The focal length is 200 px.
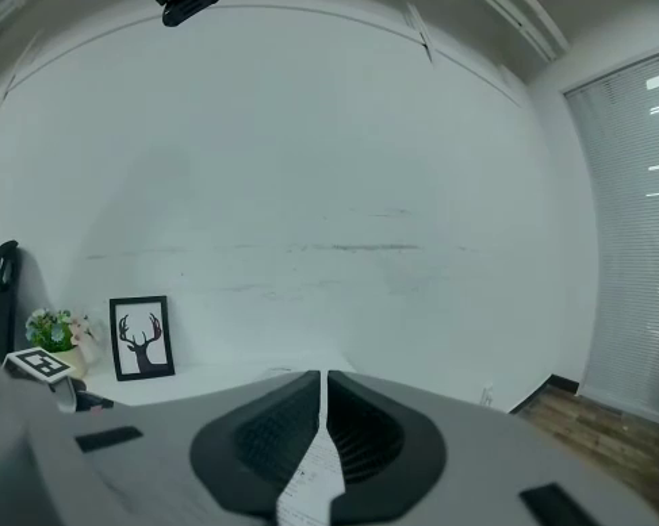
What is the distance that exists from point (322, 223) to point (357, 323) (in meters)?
0.308

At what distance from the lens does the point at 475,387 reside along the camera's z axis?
0.739m

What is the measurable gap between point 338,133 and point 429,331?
0.725m

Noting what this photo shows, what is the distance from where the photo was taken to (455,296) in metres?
0.687

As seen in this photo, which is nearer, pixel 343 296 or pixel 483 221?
pixel 343 296

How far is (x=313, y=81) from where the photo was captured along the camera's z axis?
558 millimetres

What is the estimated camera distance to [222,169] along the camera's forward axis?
1.609 feet

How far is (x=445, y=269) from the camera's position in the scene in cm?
67.4

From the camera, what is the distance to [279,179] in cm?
53.0

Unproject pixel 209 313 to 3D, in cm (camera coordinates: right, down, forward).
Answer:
(-31.6, 13.1, 47.9)

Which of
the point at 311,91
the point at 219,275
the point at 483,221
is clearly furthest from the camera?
the point at 483,221

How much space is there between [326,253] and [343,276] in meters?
0.080

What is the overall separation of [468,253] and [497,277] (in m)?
0.232

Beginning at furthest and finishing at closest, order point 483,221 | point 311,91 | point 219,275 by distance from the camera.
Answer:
point 483,221 → point 311,91 → point 219,275

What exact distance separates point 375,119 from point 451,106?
46.5cm

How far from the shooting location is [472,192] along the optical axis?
2.372 ft

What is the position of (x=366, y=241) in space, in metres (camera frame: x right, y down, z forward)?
(0.108, -0.064, 0.594)

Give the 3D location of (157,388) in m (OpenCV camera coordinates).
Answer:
(-0.384, 0.281, 0.327)

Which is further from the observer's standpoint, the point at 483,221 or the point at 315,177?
the point at 483,221

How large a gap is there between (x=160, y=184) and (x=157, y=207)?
0.066m

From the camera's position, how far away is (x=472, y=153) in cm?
73.6

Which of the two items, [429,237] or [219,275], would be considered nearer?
[219,275]

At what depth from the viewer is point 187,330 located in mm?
462
